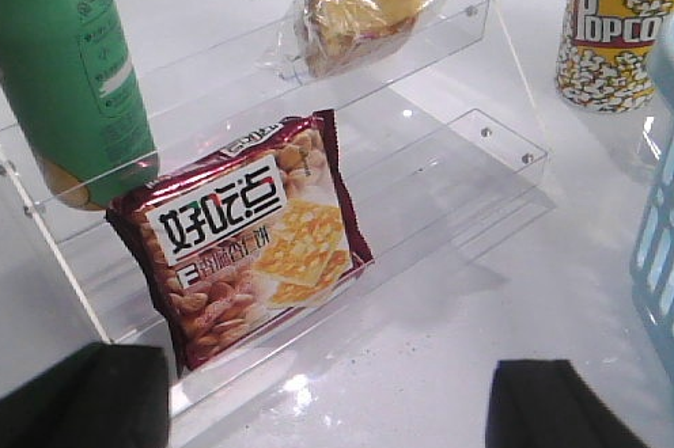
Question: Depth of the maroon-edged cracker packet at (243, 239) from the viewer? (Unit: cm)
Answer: 38.3

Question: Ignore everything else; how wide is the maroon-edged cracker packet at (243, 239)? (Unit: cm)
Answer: 13.3

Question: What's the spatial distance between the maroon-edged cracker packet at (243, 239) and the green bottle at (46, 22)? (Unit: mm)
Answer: 148

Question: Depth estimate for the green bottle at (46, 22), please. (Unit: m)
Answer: 0.302

